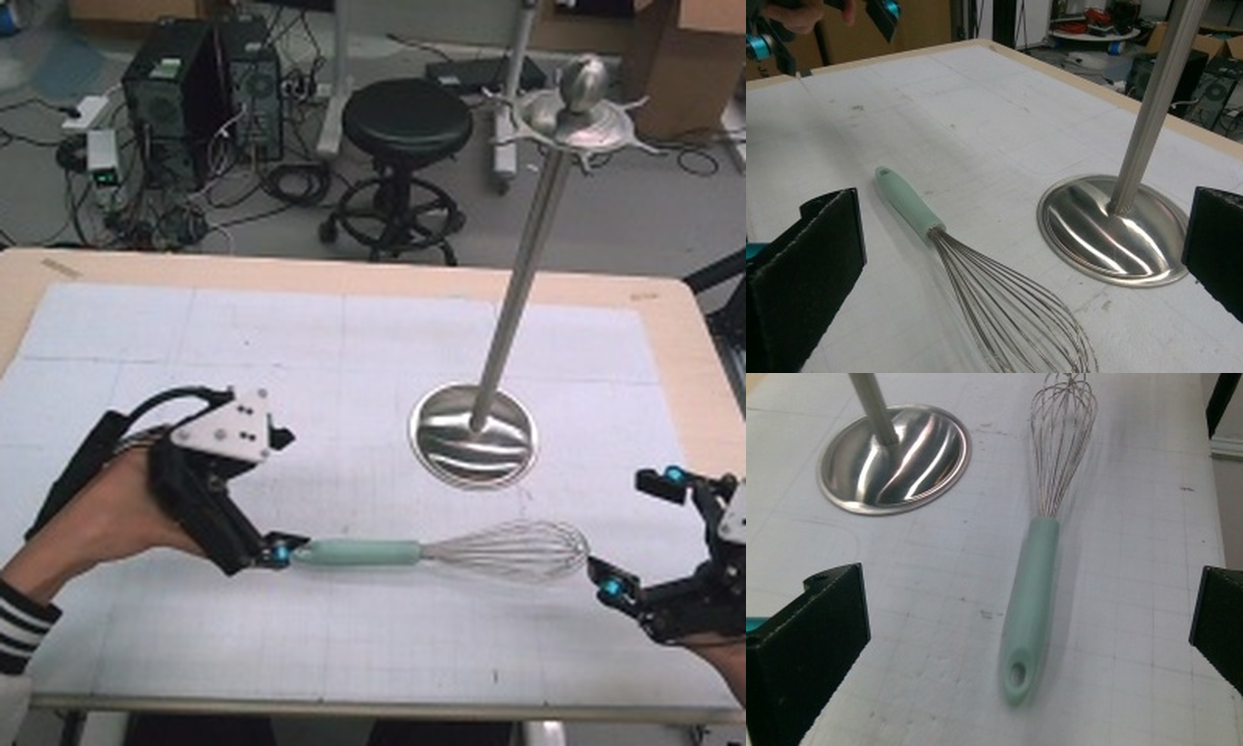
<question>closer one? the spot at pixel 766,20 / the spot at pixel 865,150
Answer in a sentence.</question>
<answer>In the depth comparison of the spot at pixel 766,20 and the spot at pixel 865,150, the closer one is the spot at pixel 766,20.</answer>
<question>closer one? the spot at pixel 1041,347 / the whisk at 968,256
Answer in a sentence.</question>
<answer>In the depth comparison of the spot at pixel 1041,347 and the whisk at 968,256, the closer one is the spot at pixel 1041,347.</answer>
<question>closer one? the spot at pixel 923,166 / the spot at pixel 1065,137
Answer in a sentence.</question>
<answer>In the depth comparison of the spot at pixel 923,166 and the spot at pixel 1065,137, the closer one is the spot at pixel 923,166.</answer>
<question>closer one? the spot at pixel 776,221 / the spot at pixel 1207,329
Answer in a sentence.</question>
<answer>In the depth comparison of the spot at pixel 776,221 and the spot at pixel 1207,329, the closer one is the spot at pixel 1207,329.</answer>
